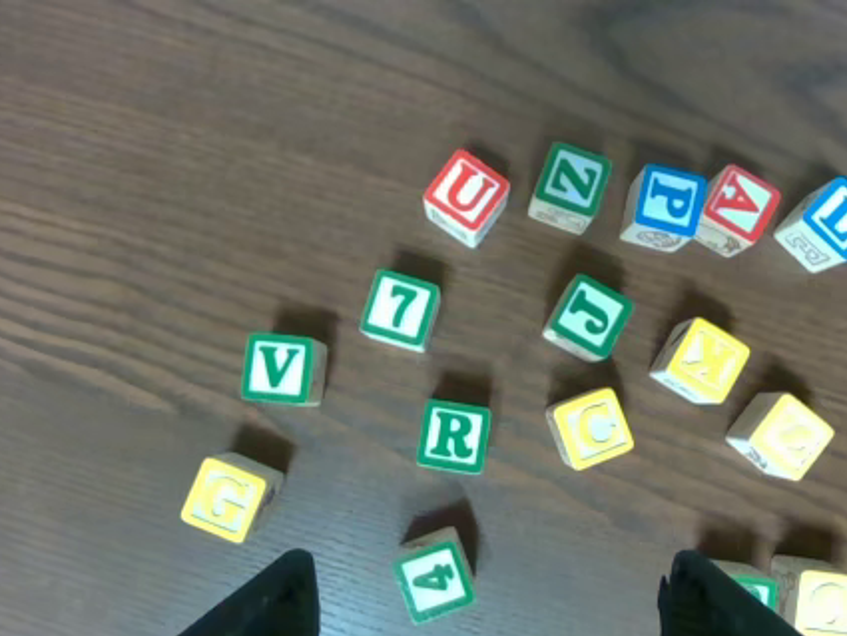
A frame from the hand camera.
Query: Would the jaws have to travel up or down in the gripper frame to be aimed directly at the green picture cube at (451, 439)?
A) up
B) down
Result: B)
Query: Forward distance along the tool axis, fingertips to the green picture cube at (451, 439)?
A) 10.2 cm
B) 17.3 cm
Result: B)
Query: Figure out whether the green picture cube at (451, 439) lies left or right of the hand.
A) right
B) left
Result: B)
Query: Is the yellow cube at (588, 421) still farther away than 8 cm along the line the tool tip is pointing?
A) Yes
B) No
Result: A)
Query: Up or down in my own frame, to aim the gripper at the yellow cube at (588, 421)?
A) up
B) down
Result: B)
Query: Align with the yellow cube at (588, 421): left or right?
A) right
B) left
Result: A)
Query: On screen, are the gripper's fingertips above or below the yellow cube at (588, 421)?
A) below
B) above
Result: A)
